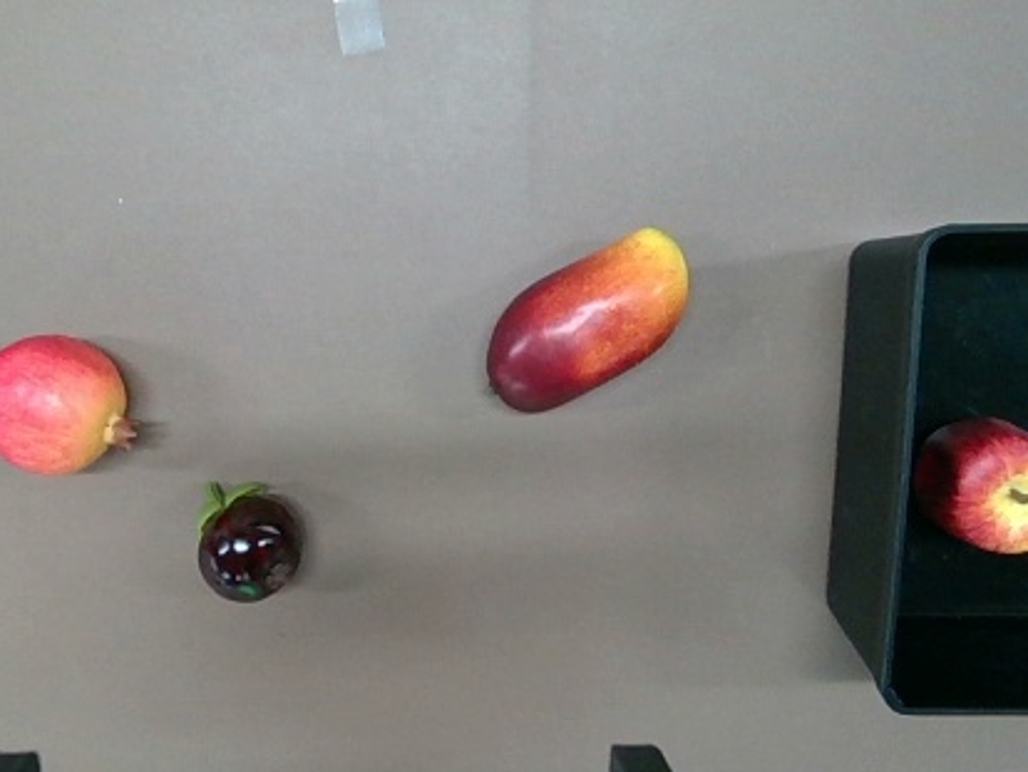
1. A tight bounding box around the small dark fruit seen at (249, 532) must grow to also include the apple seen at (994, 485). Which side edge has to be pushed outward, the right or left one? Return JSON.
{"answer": "right"}
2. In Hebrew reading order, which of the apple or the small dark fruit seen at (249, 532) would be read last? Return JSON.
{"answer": "the small dark fruit"}
